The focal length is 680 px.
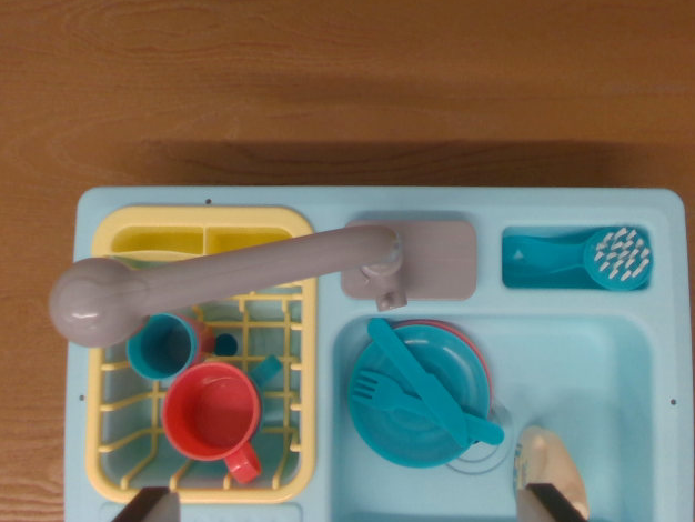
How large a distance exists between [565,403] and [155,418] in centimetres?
28.8

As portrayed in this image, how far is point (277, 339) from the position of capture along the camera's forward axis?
0.487 m

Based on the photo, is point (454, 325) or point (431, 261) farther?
point (454, 325)

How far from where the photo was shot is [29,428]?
52.6 cm

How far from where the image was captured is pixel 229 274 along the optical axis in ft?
0.826

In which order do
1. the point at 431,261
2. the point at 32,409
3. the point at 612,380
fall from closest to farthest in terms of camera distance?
the point at 431,261
the point at 612,380
the point at 32,409

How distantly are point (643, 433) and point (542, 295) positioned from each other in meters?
0.112

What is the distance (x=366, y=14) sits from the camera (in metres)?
0.547

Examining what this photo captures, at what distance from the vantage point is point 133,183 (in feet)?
1.776

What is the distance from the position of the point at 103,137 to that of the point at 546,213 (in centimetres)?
34.7

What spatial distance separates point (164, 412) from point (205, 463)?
0.054 metres

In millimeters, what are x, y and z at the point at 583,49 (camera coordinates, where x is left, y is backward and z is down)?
(-186, -540, -166)

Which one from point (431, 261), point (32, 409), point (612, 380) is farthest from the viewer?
point (32, 409)

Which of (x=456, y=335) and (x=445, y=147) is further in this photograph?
(x=445, y=147)

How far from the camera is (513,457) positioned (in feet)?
1.577

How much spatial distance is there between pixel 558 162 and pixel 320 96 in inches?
7.68

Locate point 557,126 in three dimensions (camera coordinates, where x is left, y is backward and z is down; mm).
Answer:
(-165, -536, -106)

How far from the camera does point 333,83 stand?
21.39 inches

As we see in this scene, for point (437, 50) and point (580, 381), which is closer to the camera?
point (580, 381)

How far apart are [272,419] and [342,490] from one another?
6.9cm

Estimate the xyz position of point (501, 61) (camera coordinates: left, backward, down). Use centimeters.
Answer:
(-12.2, -54.1, -15.7)

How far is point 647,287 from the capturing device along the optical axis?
1.393 feet

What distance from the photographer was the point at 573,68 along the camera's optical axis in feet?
1.768
